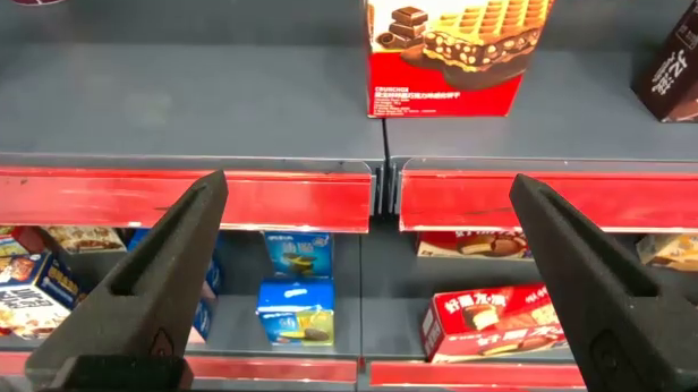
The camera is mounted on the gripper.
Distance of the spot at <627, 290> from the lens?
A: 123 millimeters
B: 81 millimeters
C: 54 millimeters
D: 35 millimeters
B: 81 millimeters
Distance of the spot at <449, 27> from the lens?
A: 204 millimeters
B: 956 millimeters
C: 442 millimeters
A: 204 millimeters
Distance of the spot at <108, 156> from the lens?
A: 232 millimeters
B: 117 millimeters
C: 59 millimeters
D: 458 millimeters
A: 232 millimeters
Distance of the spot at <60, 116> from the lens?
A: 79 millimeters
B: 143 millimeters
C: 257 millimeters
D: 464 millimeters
C: 257 millimeters
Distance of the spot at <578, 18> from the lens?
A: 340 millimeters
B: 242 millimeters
A: 340 millimeters
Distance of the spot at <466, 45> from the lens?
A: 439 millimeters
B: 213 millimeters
B: 213 millimeters
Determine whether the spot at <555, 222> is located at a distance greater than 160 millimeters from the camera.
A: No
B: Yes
A: No
